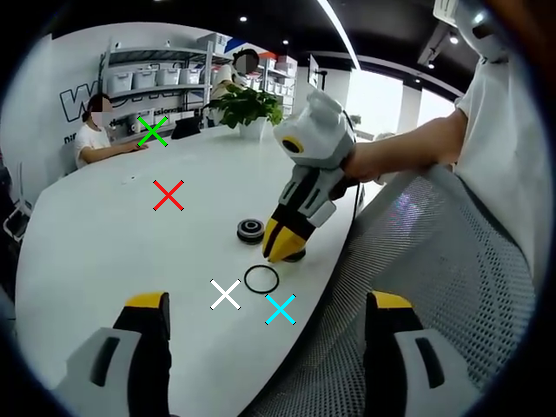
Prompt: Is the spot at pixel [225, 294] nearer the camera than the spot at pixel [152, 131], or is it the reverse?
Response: The spot at pixel [225, 294]

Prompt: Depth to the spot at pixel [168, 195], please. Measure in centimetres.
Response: 37.8 centimetres

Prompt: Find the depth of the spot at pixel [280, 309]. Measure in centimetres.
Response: 18.7 centimetres

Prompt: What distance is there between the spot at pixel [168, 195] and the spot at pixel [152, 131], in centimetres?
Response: 207.7 centimetres

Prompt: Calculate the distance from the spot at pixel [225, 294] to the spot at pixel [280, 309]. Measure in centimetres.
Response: 6.6 centimetres

